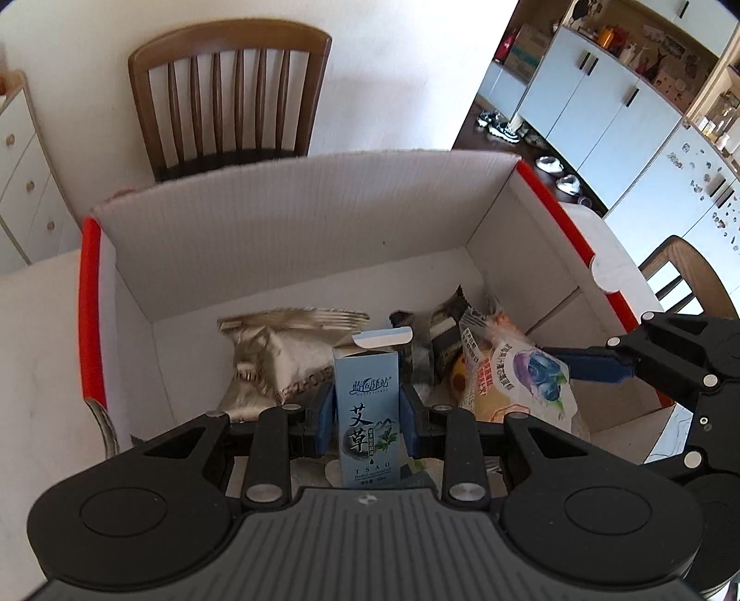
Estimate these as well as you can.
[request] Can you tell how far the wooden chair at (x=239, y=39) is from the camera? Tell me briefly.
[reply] The range from the camera to the wooden chair at (x=239, y=39) is 54.7 centimetres.
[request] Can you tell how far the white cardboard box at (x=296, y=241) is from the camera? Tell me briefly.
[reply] The range from the camera to the white cardboard box at (x=296, y=241) is 21.0 centimetres.
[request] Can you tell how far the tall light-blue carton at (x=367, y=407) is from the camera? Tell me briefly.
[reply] The range from the camera to the tall light-blue carton at (x=367, y=407) is 13.9 centimetres.
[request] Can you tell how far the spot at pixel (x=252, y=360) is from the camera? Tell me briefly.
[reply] The range from the camera to the spot at pixel (x=252, y=360) is 18.3 centimetres.
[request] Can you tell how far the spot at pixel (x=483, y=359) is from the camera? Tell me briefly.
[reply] The range from the camera to the spot at pixel (x=483, y=359) is 16.1 centimetres.
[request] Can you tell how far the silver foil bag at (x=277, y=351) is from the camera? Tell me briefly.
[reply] The range from the camera to the silver foil bag at (x=277, y=351) is 18.1 centimetres.
